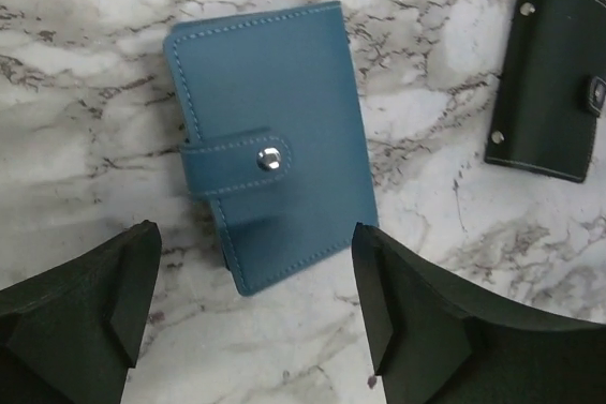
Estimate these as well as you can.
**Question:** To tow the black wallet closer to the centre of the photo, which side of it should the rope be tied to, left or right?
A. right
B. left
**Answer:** B

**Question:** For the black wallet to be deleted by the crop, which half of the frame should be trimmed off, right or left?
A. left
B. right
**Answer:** B

